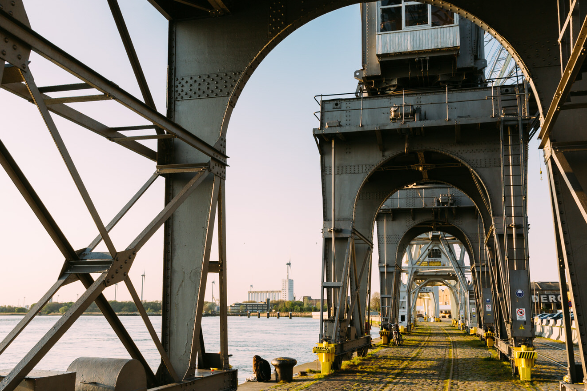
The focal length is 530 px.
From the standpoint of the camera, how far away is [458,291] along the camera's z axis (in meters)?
72.4

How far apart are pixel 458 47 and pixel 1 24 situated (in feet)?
63.5

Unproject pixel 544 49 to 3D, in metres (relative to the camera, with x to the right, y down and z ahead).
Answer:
(3.75, -2.18, 8.06)

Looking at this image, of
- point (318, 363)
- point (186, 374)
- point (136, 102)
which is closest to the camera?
point (136, 102)

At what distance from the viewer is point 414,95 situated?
20.1m

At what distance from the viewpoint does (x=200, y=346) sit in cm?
833

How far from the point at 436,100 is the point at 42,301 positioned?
17.3 metres

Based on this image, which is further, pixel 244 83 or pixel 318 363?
pixel 318 363

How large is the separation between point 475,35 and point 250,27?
17093 mm

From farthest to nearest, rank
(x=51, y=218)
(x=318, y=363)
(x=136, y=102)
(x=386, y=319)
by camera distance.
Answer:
(x=386, y=319) → (x=318, y=363) → (x=136, y=102) → (x=51, y=218)

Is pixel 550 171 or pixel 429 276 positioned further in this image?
pixel 429 276

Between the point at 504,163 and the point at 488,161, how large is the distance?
2.07ft

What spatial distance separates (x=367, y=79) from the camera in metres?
23.2

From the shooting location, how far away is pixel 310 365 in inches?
798

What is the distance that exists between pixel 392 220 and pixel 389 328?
7021 millimetres

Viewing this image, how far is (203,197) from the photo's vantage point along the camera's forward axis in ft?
27.1

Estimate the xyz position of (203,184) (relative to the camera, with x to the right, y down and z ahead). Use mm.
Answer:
(-1426, -166, 8280)

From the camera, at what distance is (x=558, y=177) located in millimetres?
7121

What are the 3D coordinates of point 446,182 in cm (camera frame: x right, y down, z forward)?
(740, -61, 2567)

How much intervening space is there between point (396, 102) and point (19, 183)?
16.9 metres

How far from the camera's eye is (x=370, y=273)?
76.5 ft

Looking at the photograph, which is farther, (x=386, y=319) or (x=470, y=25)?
(x=386, y=319)

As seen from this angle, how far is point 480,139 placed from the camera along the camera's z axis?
1975 centimetres
